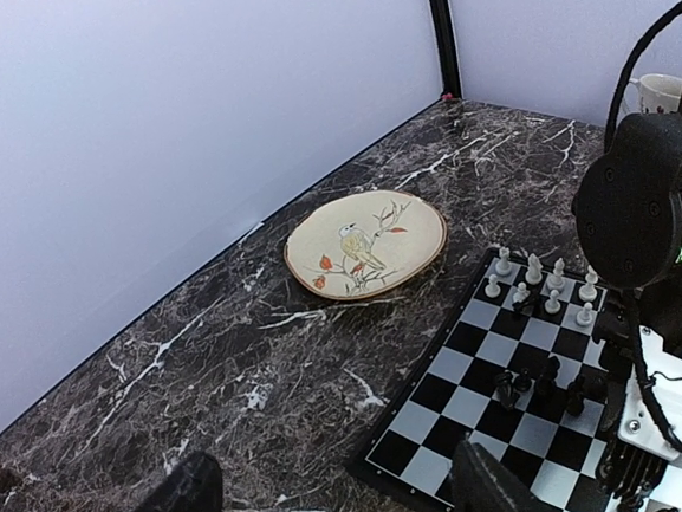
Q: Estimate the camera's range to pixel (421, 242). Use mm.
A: 481mm
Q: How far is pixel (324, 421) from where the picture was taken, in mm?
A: 352mm
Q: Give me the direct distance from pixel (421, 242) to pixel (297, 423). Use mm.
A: 253mm
